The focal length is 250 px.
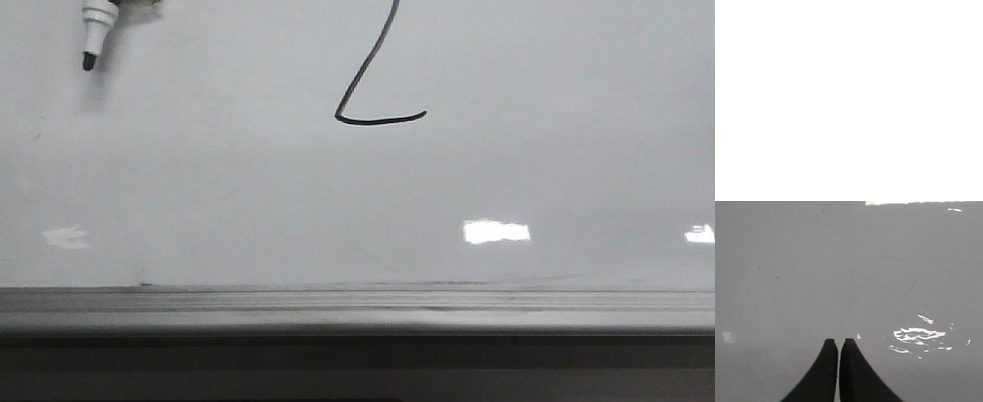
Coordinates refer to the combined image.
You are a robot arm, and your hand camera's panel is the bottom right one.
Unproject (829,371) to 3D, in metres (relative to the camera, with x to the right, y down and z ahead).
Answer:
(-0.006, 0.023, 0.085)

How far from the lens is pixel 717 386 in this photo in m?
0.185

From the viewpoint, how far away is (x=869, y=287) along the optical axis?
7.92 inches

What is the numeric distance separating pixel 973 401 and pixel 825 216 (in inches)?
7.12

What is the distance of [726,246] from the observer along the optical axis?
203mm

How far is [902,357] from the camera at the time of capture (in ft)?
0.626

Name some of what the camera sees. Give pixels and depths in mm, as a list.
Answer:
- glossy pale whiteboard [804, 265]: 203 mm

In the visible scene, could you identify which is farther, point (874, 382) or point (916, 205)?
point (916, 205)

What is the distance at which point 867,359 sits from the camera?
0.627ft

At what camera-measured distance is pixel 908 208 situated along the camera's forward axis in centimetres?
21.4

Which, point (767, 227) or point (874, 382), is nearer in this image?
point (874, 382)

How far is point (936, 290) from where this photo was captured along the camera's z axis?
7.93 inches

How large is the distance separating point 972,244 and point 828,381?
0.602 ft

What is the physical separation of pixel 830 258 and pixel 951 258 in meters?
0.099

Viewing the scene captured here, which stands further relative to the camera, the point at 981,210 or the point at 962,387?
the point at 981,210

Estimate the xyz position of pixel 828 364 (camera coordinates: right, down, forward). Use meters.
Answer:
(-0.007, 0.022, 0.089)

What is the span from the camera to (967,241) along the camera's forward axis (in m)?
0.210

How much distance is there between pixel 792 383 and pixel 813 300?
2.51 inches
